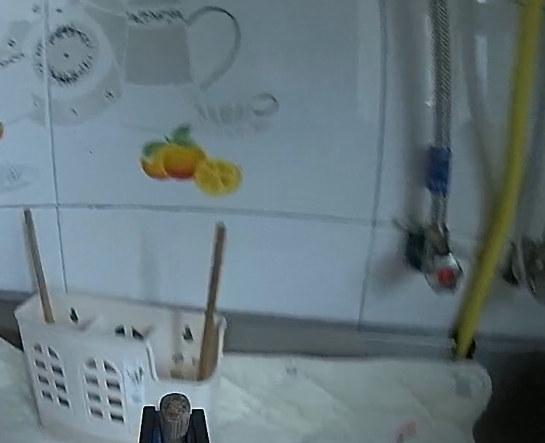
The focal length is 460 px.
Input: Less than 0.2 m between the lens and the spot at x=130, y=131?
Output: no
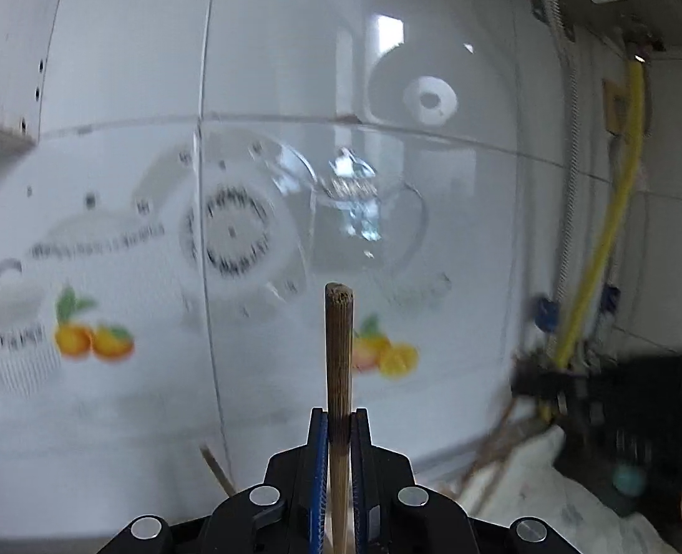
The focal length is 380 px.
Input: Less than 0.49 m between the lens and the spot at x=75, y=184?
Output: yes
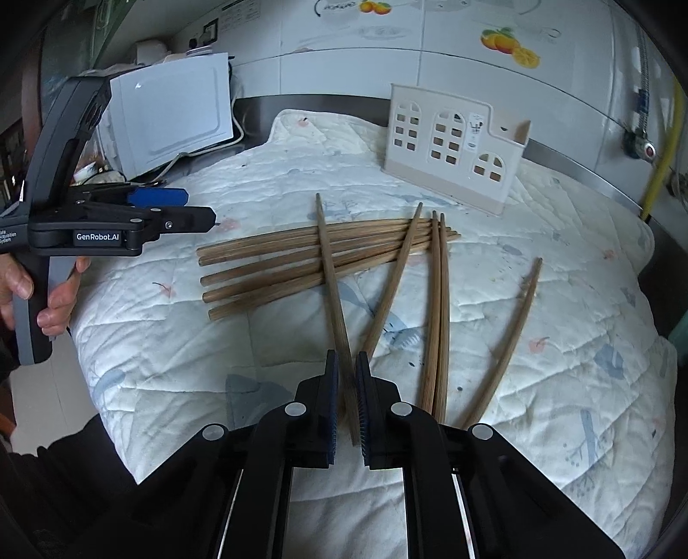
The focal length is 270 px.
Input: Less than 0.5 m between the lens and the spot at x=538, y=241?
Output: yes
